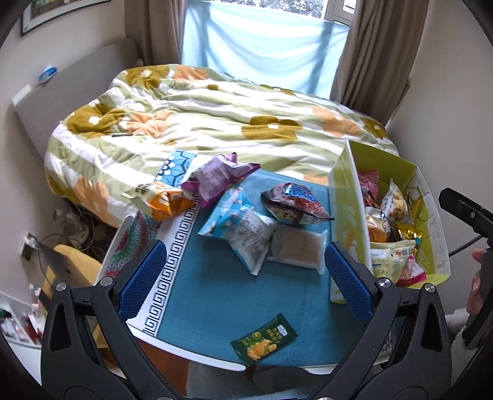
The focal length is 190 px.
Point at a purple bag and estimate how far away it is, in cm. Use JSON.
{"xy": [216, 178], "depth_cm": 33.3}
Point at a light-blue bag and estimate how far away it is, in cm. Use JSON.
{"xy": [230, 220], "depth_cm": 29.3}
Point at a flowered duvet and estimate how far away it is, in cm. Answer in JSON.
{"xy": [216, 117], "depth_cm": 89.9}
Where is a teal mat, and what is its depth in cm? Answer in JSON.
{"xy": [216, 295], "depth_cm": 27.9}
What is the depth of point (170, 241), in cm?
32.6
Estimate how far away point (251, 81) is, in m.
1.278
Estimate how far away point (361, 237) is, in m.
0.238
